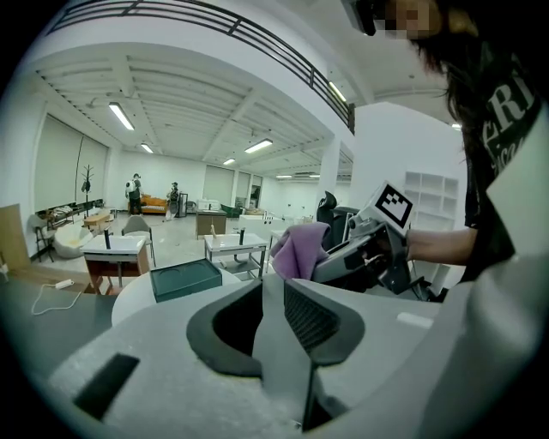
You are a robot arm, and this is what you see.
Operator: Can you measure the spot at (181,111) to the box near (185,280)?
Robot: 3.25 metres.
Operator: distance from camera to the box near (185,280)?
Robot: 0.37 metres.
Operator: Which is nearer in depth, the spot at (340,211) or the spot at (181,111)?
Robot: The spot at (340,211).
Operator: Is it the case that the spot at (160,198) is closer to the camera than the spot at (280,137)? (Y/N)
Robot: N.
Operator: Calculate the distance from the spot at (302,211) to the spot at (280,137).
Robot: 3.08 metres.
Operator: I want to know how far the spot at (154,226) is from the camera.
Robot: 3.13 metres.
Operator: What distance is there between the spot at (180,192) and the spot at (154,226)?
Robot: 2.05 metres.
